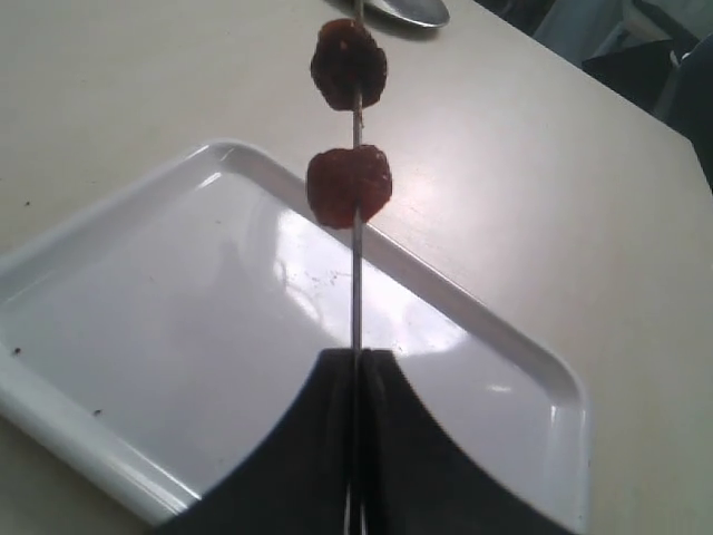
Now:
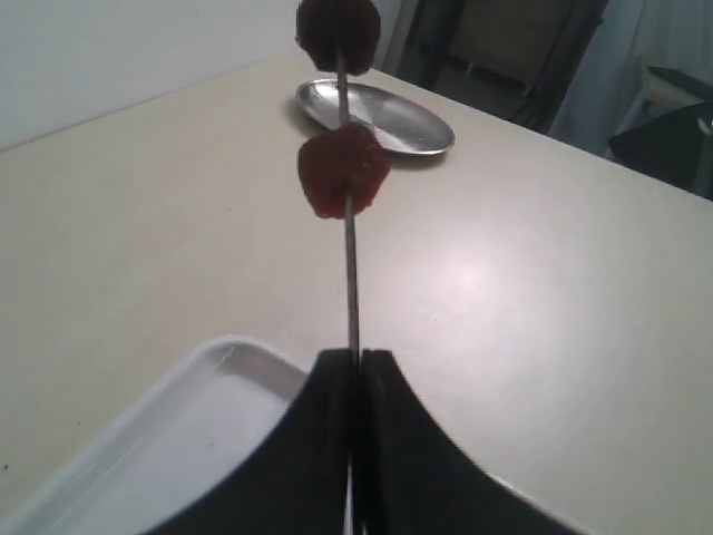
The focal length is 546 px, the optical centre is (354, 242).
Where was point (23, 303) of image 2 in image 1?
[27, 71]
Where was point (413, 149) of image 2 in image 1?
[408, 18]
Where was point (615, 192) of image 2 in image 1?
[586, 99]
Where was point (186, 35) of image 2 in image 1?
out of view
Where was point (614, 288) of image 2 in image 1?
[574, 175]
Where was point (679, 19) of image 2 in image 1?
out of view
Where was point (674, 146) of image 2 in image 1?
[642, 76]
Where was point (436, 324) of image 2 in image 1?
[417, 172]
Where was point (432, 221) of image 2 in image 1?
[420, 87]
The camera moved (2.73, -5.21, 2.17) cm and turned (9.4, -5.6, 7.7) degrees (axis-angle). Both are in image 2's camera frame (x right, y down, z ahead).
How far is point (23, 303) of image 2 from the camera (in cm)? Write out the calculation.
Same point in image 1: (27, 71)
Lens distortion: small
With the camera's turn undone = (27, 71) rotated by (-9.4, 5.6, -7.7) degrees = (92, 209)
Disparity in y = 209 − 303 = -94 px
Pixels from centre = 209 − 242 = -33 px
Depth = (focal length × move down − pixels from centre × move ahead) ÷ disparity = (546 × (-5.21) − (-33) × 2.17) ÷ (-94) = (-2844.66 − (-71.61)) ÷ (-94) = -2773.05 ÷ (-94) = 29.5 cm
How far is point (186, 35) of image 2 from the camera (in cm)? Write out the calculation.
Same point in image 1: out of view, so can't triangulate
Depth ≈ 58.0 cm
